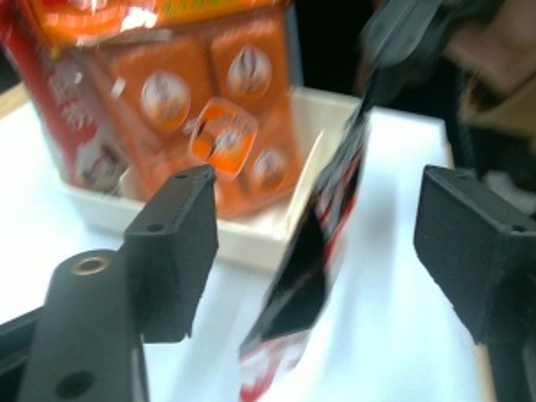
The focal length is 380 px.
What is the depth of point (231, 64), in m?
0.278
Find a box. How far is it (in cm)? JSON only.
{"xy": [272, 238], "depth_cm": 26.3}
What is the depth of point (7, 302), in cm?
26.6
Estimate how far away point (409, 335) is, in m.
0.276
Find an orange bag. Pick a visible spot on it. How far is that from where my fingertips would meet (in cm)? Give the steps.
Where the fingertips would meet: at (309, 195), depth ≈ 10.8 cm
Orange bag: at (182, 87), depth ≈ 26.3 cm
Forward = object depth - fingertip depth = 26.3 - 10.8 = 15.5 cm
Right of the fingertips ≈ -8.1 cm
Down from the fingertips ≈ -8.1 cm
Straight-line distance = sqrt(forward^2 + right^2 + down^2) = sqrt(15.5^2 + (-8.1)^2 + (-8.1)^2) = 19.3 cm
